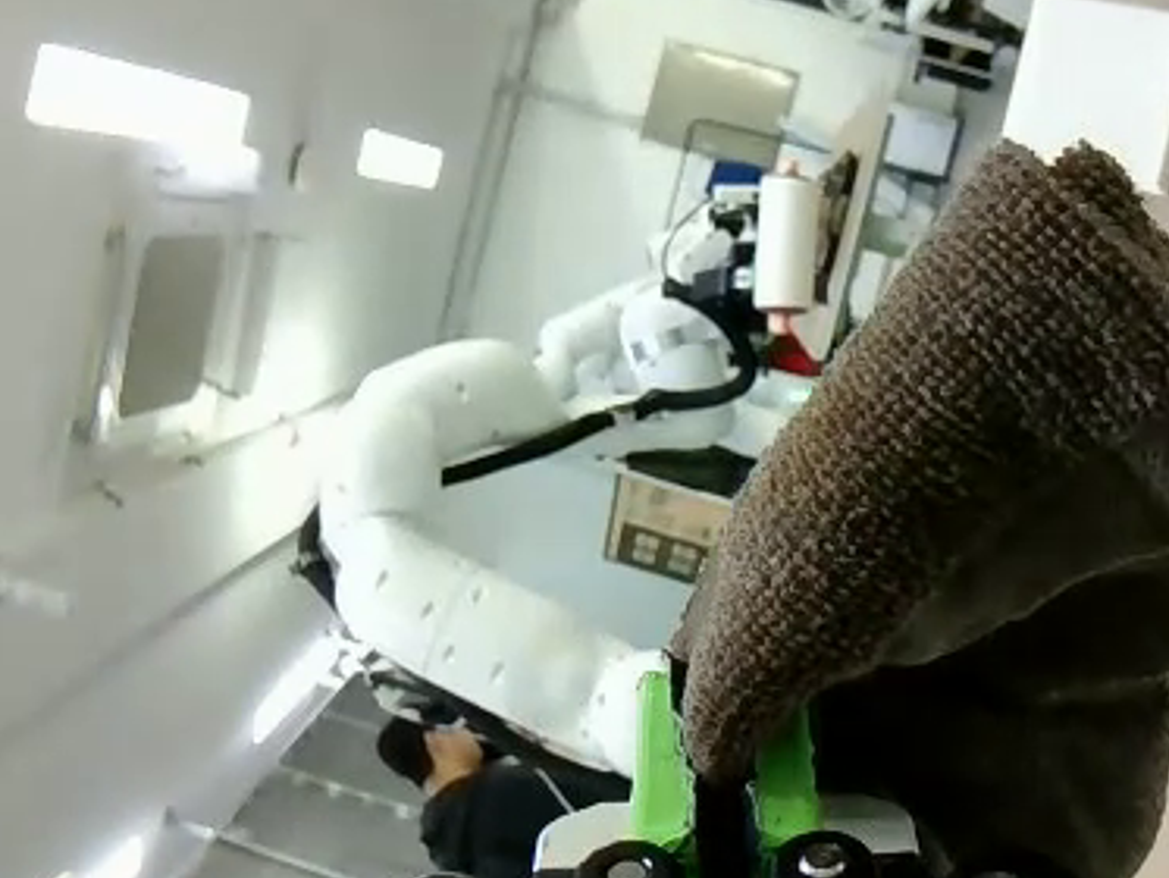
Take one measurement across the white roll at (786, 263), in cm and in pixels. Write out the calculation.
Physical size ≈ 10.5 cm
Opposite edges: (784, 313), (792, 178)
Size in pixels = sqrt((792 - 784)^2 + (313 - 178)^2) = 135 px
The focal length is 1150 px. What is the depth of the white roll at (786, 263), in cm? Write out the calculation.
Depth = focal length * physical size / size in pixels = 1150 * 10.5 / 135 = 89.4 cm
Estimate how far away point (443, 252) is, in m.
5.49
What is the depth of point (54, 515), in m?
2.66
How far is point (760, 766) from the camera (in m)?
0.12
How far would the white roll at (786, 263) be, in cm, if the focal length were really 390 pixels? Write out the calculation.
Depth = focal length * physical size / size in pixels = 390 * 10.5 / 135 = 30.3 cm
